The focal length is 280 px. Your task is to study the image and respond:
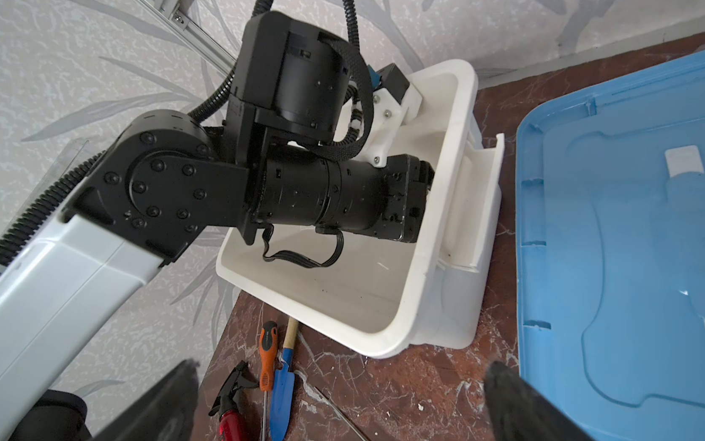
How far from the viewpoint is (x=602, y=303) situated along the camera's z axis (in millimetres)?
259

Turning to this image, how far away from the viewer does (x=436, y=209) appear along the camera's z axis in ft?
0.656

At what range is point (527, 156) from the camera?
34.5 centimetres

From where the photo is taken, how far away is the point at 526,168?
1.117 ft

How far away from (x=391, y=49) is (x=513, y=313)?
1.378ft

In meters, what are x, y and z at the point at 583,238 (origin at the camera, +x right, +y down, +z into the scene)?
(0.218, 0.016, 0.284)

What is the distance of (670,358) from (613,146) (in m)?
0.182

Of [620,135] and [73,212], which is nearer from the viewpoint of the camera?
[73,212]

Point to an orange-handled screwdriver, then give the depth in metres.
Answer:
(266,354), 0.482 metres

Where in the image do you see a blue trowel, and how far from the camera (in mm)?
(283,393), 448 mm

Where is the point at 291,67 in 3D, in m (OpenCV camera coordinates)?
(-0.036, -0.084, 0.162)

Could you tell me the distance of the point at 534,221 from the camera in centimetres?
31.6

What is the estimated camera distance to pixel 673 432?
21.2 cm

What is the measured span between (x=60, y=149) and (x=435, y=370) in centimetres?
69.0

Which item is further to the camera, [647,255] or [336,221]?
[647,255]

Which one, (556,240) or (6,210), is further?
(6,210)

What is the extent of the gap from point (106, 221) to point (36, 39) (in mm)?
590

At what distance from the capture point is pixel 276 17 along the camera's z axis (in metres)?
0.151

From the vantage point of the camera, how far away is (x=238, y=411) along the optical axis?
0.486 meters
